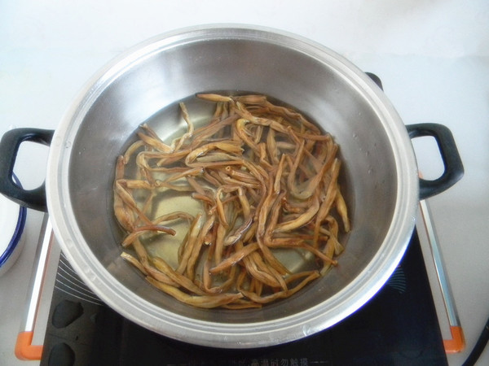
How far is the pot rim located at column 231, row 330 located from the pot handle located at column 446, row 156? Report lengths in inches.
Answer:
9.4 in.
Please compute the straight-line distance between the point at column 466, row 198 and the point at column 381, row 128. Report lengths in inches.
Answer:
6.9 in.
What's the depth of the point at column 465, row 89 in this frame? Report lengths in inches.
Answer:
28.1 in.
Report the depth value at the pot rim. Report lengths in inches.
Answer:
16.4 in.
